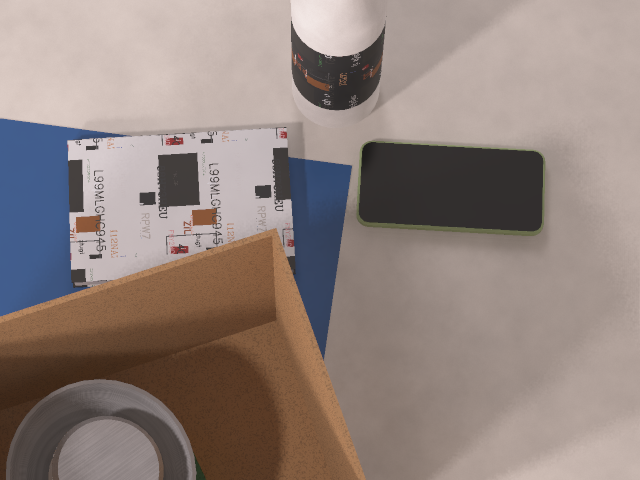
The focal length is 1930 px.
width of the phone in scene: 8 centimeters
the phone overall length: 16 centimeters
